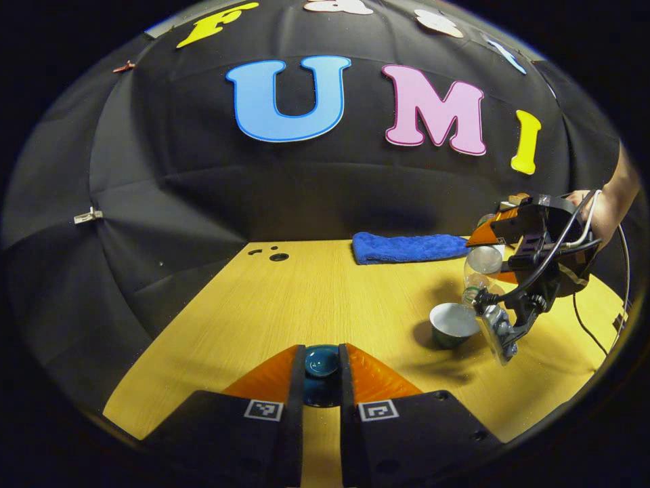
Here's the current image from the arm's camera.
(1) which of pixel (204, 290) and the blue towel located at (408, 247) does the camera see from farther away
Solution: the blue towel located at (408, 247)
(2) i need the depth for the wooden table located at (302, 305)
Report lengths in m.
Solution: 0.386 meters
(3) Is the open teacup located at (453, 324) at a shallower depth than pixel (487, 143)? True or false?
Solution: true
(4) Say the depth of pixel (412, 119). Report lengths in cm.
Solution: 47.4 centimeters
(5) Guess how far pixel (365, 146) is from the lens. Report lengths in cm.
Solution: 52.4 centimeters
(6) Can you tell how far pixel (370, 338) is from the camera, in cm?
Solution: 29.1 centimeters
